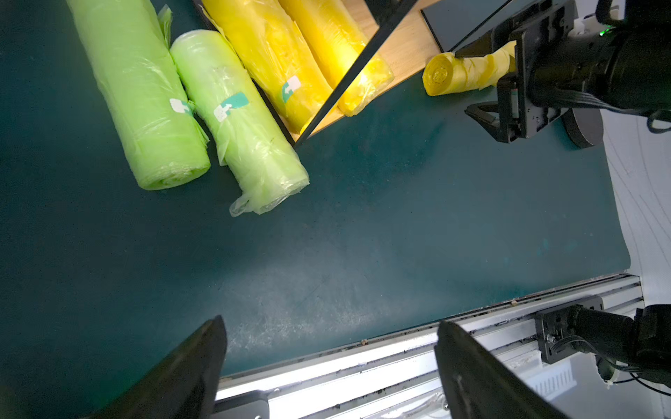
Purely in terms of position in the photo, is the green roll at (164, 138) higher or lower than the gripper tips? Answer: higher
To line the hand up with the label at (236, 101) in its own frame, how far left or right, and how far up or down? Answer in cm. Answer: 7 cm left; 7 cm up
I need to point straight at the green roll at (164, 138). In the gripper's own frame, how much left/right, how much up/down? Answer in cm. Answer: 11 cm left; 5 cm up
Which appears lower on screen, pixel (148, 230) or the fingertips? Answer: the fingertips
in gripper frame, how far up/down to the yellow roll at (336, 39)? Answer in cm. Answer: 11 cm up
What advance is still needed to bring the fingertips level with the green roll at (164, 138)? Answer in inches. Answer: ~4 in
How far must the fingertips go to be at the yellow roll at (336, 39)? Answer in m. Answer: ~0.22 m
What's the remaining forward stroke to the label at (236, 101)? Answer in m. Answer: ~0.13 m
